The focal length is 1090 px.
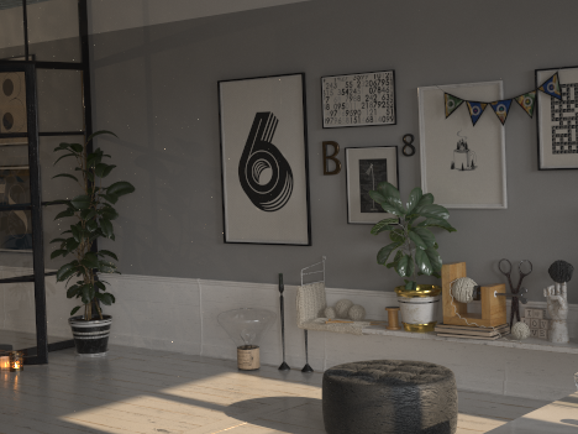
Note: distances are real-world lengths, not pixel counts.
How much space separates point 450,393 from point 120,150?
13.4ft

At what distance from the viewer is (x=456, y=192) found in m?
7.11

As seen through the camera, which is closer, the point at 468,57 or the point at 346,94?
the point at 468,57

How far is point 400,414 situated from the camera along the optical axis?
5.78 metres

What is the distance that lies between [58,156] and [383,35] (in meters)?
3.05

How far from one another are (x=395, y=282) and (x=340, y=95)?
133 cm

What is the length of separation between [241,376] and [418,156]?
1974 mm

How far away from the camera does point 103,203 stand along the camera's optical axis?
8.42m

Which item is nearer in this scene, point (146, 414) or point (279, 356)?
point (146, 414)

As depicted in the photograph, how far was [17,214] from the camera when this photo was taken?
8204 mm

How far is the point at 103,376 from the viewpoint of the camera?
7.83m

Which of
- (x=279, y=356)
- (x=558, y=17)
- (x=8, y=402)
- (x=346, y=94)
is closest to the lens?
(x=558, y=17)

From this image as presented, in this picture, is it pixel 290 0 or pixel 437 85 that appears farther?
pixel 290 0

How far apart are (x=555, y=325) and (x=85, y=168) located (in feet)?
14.0

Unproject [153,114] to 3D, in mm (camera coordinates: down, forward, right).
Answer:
(-827, 8738, -1090)

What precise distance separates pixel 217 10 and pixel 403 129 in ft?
6.09

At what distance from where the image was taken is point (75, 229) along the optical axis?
27.5 feet

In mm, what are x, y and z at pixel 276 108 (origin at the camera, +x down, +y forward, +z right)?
(-790, 7940, -96)

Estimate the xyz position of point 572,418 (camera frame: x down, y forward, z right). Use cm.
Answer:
(77, 435, 108)

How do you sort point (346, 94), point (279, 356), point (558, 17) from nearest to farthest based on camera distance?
1. point (558, 17)
2. point (346, 94)
3. point (279, 356)

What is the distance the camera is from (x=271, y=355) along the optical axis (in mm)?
8146

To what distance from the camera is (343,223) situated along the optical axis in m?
7.68

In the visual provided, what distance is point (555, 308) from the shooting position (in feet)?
21.6
